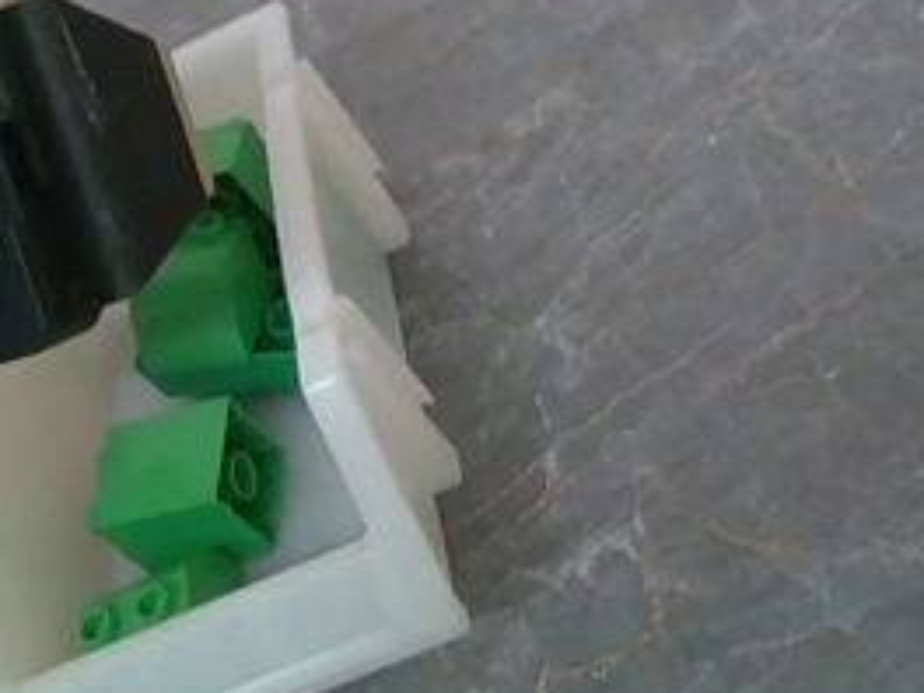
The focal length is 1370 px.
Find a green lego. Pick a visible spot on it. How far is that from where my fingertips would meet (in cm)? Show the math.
Where the fingertips would meet: pixel (551, 685), depth ≈ 9.3 cm
Green lego: pixel (187, 477), depth ≈ 35.4 cm
Ahead = object depth - fingertip depth = 35.4 - 9.3 = 26.1 cm
Right of the fingertips ≈ -9.3 cm
Down from the fingertips ≈ 4.4 cm
Total distance = √(ahead² + right² + down²) = √(26.1² + (-9.3)² + 4.4²) = 28.1 cm
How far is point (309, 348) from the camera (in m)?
0.307
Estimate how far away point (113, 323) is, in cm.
44.8
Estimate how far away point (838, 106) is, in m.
0.397
